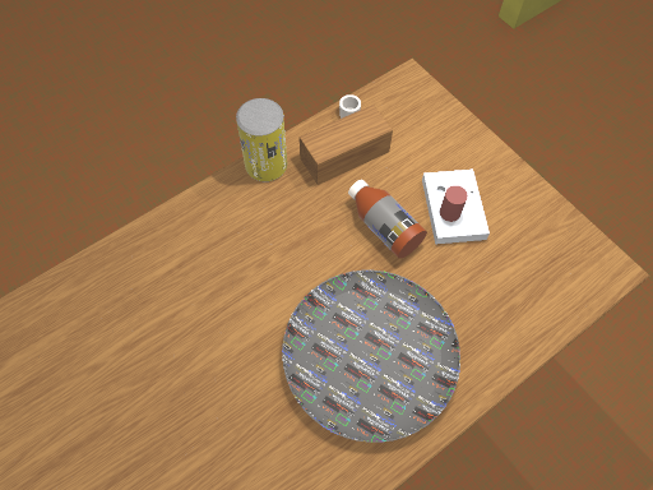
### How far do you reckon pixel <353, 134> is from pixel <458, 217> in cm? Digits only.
19.8

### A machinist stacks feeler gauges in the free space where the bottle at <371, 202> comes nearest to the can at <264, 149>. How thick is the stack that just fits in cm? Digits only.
11.0

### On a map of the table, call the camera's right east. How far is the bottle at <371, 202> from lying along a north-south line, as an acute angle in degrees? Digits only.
40

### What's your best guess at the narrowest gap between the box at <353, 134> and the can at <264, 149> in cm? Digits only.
2.1

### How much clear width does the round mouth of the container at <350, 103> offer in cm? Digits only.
2.6

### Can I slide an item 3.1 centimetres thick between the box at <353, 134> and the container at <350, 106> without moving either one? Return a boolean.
False

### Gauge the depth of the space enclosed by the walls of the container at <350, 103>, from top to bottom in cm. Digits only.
2.5

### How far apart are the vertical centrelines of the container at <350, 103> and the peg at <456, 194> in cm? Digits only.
24.4

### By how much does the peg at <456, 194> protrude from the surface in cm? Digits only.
4.9

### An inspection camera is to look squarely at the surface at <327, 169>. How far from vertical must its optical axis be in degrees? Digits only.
90

